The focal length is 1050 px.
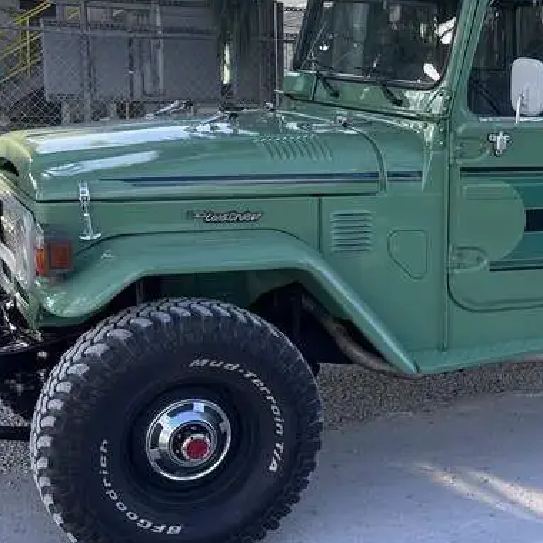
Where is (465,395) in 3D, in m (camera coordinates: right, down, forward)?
(1.01, 0.64, 5.40)

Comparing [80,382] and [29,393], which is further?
[29,393]

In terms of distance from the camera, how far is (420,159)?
3.90 m

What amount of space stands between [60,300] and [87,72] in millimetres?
7674

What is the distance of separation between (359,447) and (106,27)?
31.1 feet

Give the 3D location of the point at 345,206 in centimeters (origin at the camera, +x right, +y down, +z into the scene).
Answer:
(27, -24, 382)

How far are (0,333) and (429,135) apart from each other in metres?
1.82

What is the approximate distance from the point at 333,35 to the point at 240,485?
213cm

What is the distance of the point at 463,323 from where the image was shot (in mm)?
4080

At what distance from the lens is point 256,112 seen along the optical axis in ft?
15.8

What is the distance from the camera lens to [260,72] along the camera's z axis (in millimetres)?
10097

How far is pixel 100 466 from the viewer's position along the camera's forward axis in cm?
338

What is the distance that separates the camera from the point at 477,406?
17.2 feet

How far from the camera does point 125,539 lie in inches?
135

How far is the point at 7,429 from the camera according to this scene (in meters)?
3.82

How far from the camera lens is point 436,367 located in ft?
13.0

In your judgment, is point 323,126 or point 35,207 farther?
point 323,126

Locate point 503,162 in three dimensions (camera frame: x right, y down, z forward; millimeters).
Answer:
(891, -420, 3991)

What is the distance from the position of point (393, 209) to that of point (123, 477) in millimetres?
1370

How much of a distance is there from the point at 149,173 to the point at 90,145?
1.09 feet
